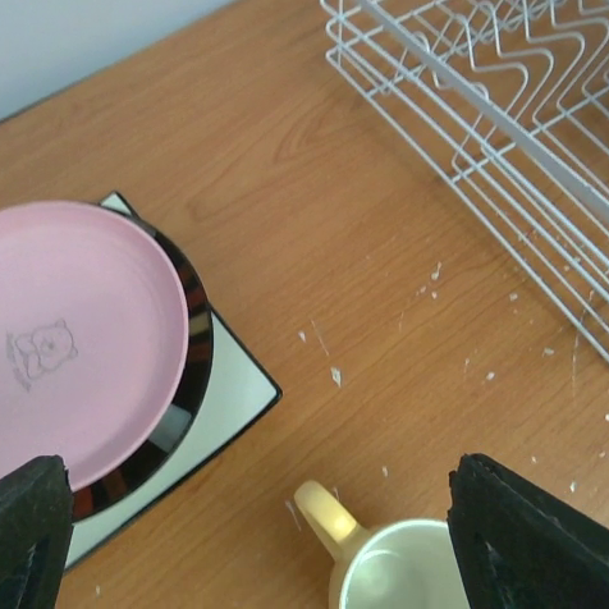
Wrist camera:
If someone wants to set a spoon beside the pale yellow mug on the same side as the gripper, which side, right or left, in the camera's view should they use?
left

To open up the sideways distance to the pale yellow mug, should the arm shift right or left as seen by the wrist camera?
left

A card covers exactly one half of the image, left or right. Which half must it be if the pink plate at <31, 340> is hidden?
left

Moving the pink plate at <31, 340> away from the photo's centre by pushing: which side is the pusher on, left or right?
right

